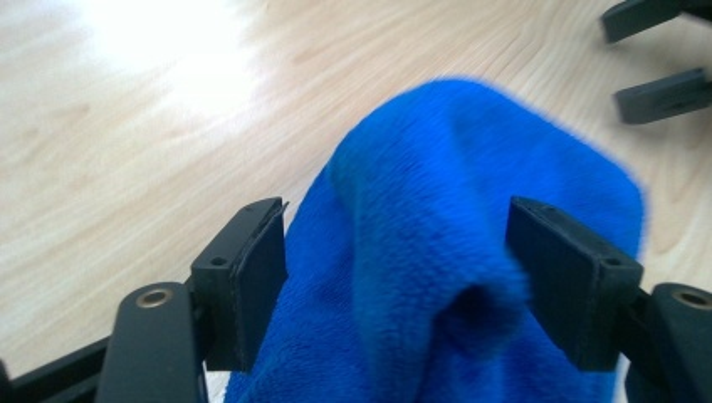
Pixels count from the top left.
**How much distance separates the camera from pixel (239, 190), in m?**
0.173 m

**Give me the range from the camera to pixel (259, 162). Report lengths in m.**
0.183 m

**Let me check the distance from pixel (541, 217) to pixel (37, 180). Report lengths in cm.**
20.7 cm

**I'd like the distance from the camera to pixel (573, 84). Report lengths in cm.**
24.5 cm

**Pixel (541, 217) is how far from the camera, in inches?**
3.4 in

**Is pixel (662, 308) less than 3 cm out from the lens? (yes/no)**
no

